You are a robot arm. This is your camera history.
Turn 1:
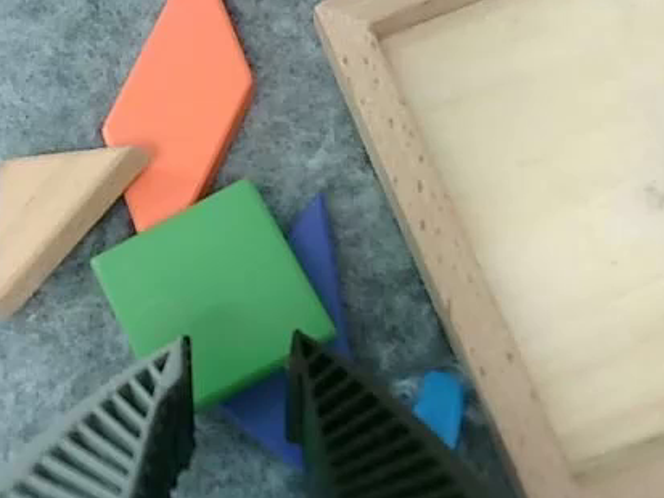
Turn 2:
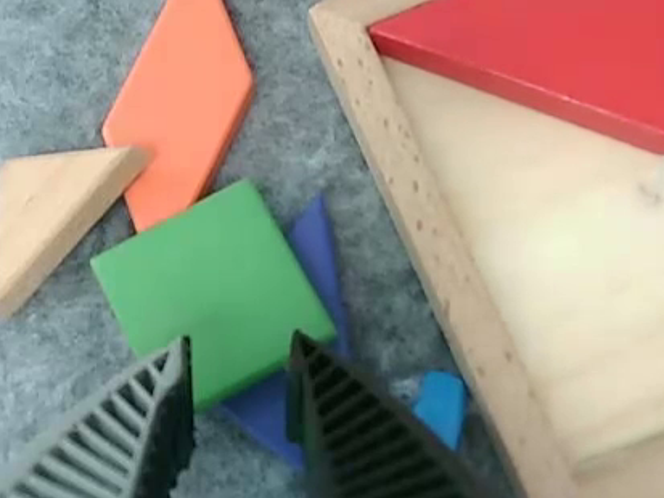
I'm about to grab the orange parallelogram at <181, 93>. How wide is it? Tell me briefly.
Around 2.7 cm, I'd say.
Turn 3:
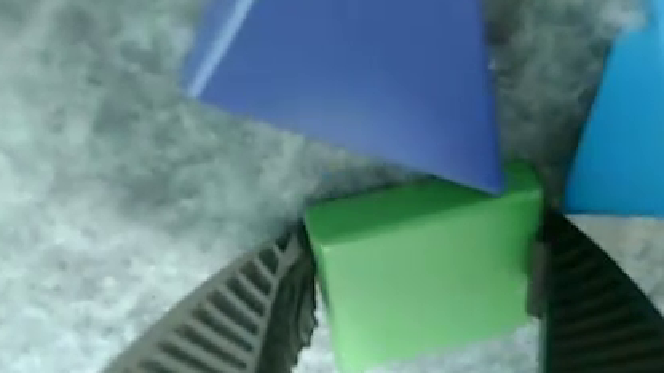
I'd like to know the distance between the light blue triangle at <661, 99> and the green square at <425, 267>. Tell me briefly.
About 4.2 cm, straight-line.
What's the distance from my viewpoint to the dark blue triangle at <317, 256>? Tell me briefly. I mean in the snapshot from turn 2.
I'd estimate 14.7 cm.
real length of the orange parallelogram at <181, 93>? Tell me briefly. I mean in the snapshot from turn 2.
Probably 4.9 cm.
